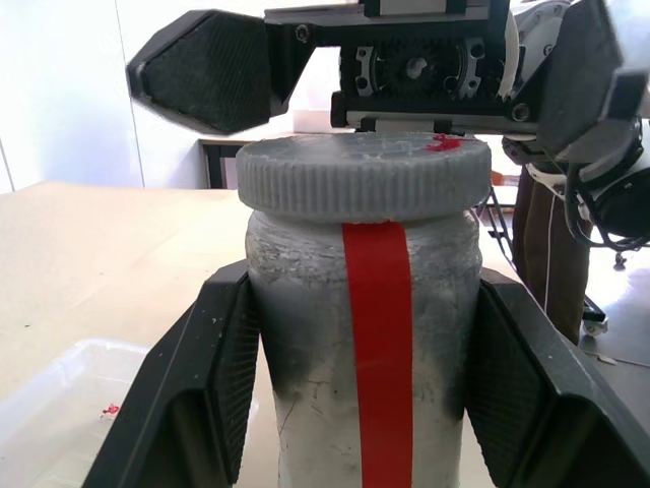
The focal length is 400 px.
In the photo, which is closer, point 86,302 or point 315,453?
point 315,453

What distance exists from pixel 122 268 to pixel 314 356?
0.433 metres

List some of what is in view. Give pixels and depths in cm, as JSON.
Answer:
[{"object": "box", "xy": [46, 406], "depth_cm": 24.0}, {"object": "lid", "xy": [365, 176], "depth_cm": 6.1}, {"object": "jar", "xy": [365, 337], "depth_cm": 6.8}]

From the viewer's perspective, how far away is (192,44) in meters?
0.082

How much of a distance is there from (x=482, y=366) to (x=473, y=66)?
0.088 metres

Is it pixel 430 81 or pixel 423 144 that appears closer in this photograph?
pixel 423 144

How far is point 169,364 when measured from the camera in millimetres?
63

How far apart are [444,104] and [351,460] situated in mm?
102

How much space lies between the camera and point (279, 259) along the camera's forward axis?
0.229ft

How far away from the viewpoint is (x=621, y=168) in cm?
26.2

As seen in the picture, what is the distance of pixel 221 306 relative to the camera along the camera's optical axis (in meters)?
0.075

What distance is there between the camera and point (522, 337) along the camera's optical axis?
0.064 metres

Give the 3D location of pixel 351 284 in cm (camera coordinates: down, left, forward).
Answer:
(0.6, -0.4, 6.5)

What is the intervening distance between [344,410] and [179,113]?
6.8 centimetres

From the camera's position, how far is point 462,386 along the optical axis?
0.260 feet

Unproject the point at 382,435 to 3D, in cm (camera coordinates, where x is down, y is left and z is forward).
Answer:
(3.6, -1.1, 7.5)

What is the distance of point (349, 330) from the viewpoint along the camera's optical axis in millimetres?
68

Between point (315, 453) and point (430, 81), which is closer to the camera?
point (315, 453)
